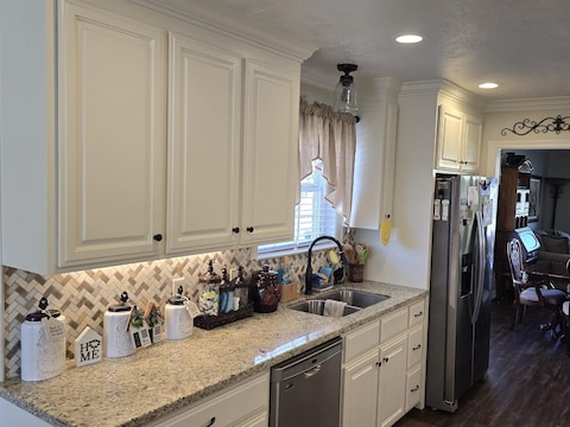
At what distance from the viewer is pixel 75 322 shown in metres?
2.08

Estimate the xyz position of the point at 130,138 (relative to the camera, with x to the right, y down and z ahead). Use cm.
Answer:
(-57, -28, 187)

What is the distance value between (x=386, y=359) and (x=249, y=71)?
193cm

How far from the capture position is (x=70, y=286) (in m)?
2.06

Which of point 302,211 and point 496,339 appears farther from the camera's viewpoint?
point 496,339

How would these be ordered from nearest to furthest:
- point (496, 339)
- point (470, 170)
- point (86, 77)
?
point (86, 77) → point (470, 170) → point (496, 339)

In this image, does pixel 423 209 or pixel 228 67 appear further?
pixel 423 209

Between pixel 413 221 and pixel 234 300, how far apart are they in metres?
1.59

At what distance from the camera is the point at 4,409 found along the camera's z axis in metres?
1.83

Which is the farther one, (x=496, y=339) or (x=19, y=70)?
(x=496, y=339)

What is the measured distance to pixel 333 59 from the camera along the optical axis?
296 cm

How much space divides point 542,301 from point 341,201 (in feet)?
10.1

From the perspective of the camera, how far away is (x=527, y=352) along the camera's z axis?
16.2ft

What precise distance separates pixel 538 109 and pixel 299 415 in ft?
10.5

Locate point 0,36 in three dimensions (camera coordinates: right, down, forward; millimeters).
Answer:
(-997, -623, 1796)

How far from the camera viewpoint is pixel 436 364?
3.64 m

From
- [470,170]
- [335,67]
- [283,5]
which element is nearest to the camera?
[283,5]

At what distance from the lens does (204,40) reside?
7.05 feet

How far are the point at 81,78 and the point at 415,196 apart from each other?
99.1 inches

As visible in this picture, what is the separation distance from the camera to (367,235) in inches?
151

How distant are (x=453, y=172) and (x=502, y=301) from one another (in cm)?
393

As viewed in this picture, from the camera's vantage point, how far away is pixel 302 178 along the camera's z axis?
318 centimetres

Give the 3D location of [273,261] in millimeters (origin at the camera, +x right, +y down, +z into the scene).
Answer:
(-70, 307, 3182)
